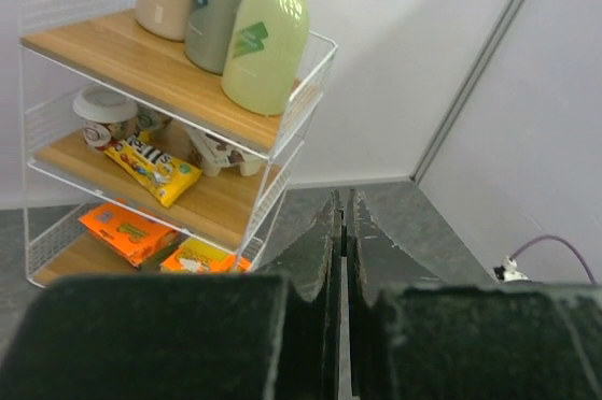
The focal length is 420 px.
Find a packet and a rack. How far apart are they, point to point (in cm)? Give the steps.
Packet: pixel (166, 175), depth ≈ 54.6 cm
Rack: pixel (80, 30), depth ≈ 49.5 cm
Difference in the image plane ≈ 19.3 cm
Depth difference = 54.6 - 49.5 = 5.1 cm
Straight-line distance = sqrt(difference in the image plane^2 + depth difference^2) = sqrt(19.3^2 + 5.1^2) = 20.0 cm
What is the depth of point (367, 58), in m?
0.937
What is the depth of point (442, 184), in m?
1.231
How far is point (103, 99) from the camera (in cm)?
55.1
